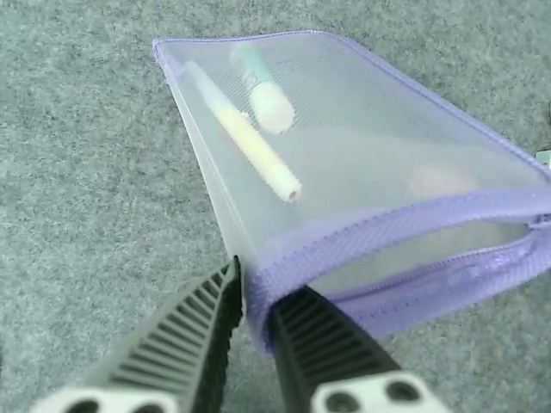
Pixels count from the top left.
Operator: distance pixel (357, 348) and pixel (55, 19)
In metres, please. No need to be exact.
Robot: 0.27 m
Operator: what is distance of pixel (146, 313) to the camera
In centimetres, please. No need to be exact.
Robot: 26 cm
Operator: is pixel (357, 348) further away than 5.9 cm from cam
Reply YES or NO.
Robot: YES
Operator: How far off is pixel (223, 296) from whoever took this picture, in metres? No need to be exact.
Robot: 0.11 m
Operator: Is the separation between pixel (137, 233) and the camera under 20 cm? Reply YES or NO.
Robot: NO
